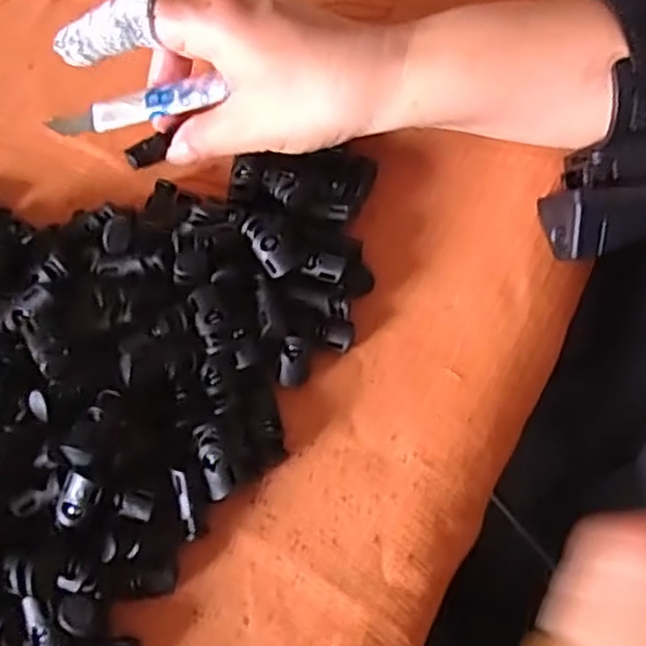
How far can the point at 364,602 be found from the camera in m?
0.267

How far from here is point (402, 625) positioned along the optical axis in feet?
0.879

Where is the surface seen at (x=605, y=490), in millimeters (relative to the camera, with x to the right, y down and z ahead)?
(135, 80, 348)

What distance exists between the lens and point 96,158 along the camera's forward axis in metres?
0.340

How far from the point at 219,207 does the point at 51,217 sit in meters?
0.085

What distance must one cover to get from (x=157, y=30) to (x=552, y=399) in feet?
0.812

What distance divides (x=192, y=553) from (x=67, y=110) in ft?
0.715

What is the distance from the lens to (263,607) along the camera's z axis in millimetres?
268

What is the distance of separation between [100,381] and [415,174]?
0.165 metres

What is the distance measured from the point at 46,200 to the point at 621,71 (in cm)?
25.4

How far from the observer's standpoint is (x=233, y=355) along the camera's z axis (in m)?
0.279

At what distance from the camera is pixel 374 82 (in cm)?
26.7

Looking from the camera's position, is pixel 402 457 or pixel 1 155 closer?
pixel 402 457

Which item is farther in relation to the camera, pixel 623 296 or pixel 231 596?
pixel 623 296

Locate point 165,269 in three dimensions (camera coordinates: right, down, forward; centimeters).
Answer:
(-6.1, -2.1, 28.0)

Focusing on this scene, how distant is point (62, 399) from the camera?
0.857 feet

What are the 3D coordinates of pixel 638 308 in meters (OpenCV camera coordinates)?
(0.152, -0.007, 0.342)

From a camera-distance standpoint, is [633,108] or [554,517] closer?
[633,108]

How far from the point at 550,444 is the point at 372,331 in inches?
4.56

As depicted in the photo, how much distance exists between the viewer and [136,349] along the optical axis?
0.880ft

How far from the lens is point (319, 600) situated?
268 mm
